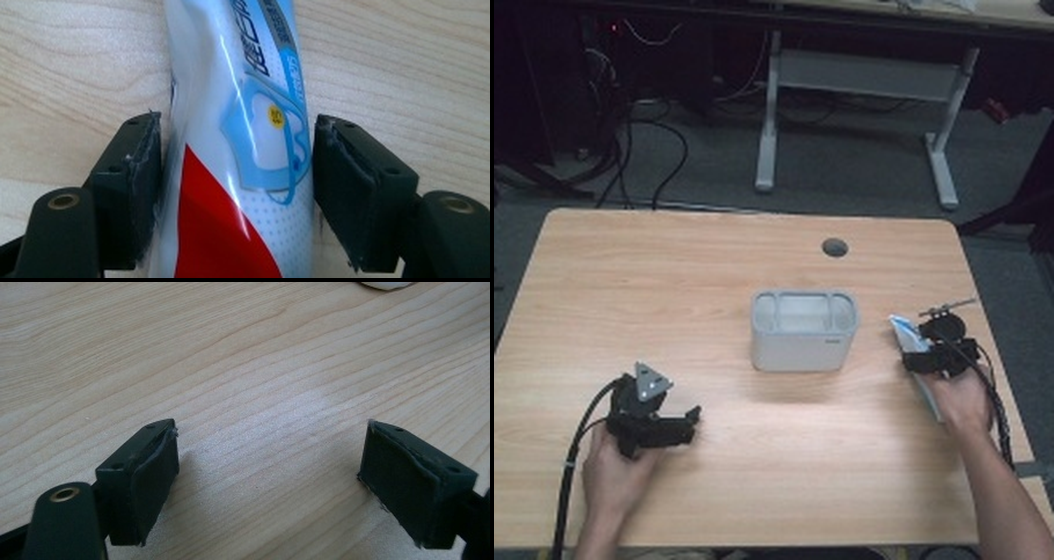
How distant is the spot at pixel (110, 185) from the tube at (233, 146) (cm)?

Somewhere around 2.6 cm.

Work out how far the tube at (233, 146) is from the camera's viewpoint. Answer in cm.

7.4 cm or so.

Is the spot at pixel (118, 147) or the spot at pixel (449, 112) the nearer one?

The spot at pixel (118, 147) is closest.

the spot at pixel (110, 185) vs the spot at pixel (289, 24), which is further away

Looks like the spot at pixel (289, 24).

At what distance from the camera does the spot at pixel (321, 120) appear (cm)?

9.4 cm or so.

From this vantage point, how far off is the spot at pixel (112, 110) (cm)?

10.7 cm, roughly.

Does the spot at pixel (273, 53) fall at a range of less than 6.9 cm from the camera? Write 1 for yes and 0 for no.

0

